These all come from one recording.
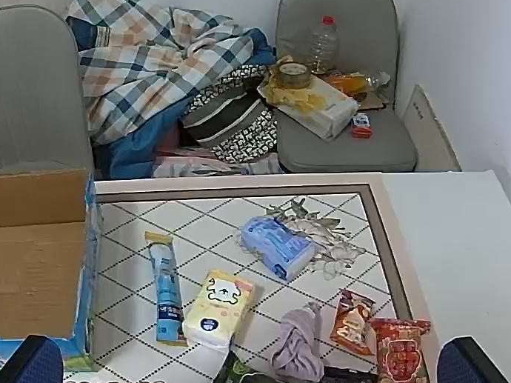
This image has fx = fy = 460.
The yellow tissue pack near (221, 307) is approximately 67 millimeters in width.
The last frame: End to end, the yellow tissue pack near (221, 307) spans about 99 millimeters.
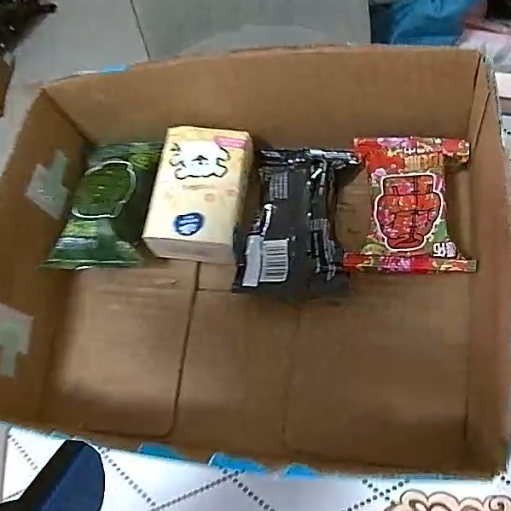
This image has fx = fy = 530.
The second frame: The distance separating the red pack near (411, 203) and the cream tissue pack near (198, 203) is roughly 144 millimeters.
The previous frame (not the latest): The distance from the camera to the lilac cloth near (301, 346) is 534 millimeters.
